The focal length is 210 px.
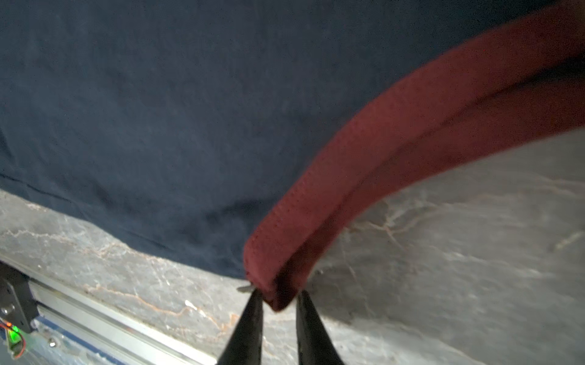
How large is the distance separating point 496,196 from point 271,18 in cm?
9.0

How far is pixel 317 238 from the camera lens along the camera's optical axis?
0.283 feet

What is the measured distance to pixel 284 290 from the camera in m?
0.10

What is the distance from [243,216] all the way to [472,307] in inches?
3.80

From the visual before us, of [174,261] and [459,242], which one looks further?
[174,261]

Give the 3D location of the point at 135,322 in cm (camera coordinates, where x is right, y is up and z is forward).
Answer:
(-11.5, -10.4, 16.1)

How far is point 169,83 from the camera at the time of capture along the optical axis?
8.0cm

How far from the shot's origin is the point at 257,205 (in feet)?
0.29

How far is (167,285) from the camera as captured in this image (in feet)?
0.44

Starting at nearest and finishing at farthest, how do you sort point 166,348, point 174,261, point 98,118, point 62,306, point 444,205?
1. point 444,205
2. point 98,118
3. point 174,261
4. point 166,348
5. point 62,306

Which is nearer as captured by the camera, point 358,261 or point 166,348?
point 358,261

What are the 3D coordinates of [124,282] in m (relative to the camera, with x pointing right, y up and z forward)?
(-0.114, -0.069, 0.149)

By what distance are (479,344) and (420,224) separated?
0.179 ft

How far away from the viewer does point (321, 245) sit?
0.286ft

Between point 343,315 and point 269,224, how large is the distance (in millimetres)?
57

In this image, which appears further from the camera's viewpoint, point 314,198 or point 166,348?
point 166,348

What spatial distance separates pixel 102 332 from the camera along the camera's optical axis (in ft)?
0.60

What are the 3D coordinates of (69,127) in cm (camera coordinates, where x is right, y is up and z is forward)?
(-10.7, 2.6, 10.4)

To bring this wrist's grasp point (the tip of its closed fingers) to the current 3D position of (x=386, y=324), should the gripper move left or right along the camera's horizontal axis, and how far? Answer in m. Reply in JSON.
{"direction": "right", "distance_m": 0.048}

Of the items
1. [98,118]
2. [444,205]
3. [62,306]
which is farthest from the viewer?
[62,306]

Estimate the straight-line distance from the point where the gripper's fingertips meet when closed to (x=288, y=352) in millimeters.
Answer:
47

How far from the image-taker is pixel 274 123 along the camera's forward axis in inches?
2.93

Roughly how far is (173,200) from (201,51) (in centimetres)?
6.2

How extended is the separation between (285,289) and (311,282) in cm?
1.3

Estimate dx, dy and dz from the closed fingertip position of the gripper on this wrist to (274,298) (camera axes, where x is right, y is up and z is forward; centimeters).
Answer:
(-0.2, 0.0, 0.0)

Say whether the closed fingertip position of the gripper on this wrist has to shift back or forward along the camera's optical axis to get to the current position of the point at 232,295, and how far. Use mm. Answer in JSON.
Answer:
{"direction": "forward", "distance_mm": 23}

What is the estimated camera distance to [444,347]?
87 mm
